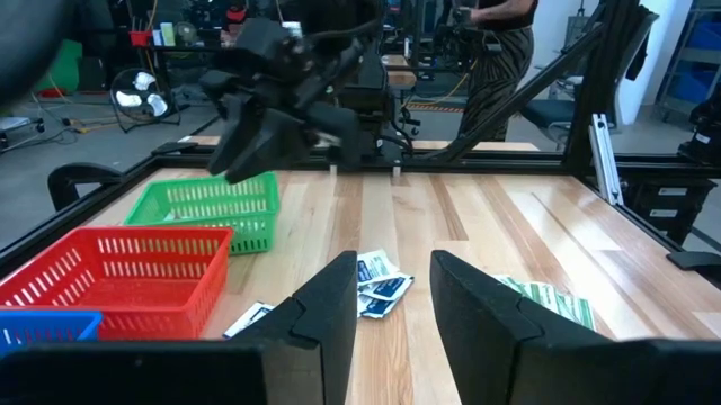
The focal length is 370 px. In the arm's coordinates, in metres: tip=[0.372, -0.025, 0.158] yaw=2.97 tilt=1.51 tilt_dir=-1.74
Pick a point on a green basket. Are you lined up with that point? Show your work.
Green basket: at (192, 201)
Going straight down, the gripper lands: below the image
Error right in the image ≈ -0.233 m
Error up in the image ≈ 0.332 m
Image right, in the arm's axes = (cos(yaw), sin(yaw)) = (cos(2.97), sin(2.97)) = (-0.985, 0.171)
Image up, in the arm's axes = (-sin(yaw), cos(yaw)) = (-0.171, -0.985)
Move = error right * image right + error up * image up = -0.233 * (-0.985, 0.171) + 0.332 * (-0.171, -0.985) = (0.173, -0.367) m
Goal = tip + move = (0.372, -0.025) + (0.173, -0.367) = (0.545, -0.392) m
Distance to move = sqrt(0.173^2 + (-0.367)^2) = 0.406 m
Lined up (within 0.02 m)? 0.406 >= 0.02, so no
